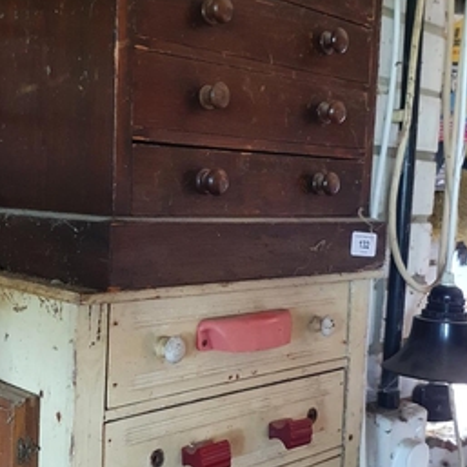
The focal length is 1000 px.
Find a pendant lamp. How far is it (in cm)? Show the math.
Location: (444, 344)
Edge pixels: (427, 297), (458, 382)
Span in the image = √((458 - 427)² + (382 - 297)²) = 90 px
Real span ≈ 11.8 cm
Depth = focal length × real span / span in the image = 1000 × 11.8 / 90 = 131.1 cm
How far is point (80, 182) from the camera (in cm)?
99.7
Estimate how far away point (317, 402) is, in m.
1.212
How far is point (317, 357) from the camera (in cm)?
120.2
